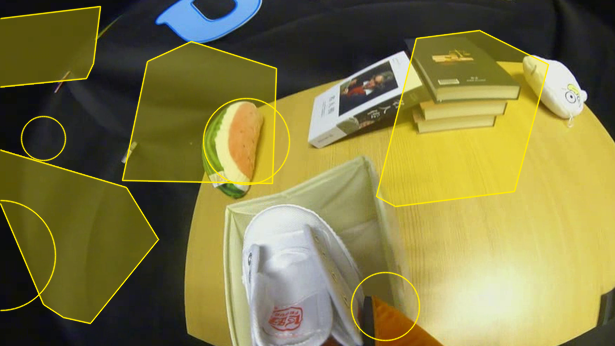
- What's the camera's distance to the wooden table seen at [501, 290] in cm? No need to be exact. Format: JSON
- {"value_cm": 20}
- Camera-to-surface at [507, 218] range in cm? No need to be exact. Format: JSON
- {"value_cm": 25}
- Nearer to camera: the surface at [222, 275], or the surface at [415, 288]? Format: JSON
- {"value": "surface at [415, 288]"}
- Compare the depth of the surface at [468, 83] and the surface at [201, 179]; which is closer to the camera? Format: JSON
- {"value": "surface at [468, 83]"}
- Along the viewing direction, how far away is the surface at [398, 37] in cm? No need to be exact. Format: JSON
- {"value_cm": 54}
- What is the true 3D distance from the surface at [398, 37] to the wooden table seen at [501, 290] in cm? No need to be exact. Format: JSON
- {"value_cm": 75}
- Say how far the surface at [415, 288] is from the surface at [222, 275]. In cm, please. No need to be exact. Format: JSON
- {"value_cm": 44}
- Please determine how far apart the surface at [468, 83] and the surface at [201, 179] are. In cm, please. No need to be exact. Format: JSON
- {"value_cm": 86}
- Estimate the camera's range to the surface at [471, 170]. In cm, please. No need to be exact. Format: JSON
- {"value_cm": 33}
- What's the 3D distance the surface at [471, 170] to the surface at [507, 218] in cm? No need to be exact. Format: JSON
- {"value_cm": 12}
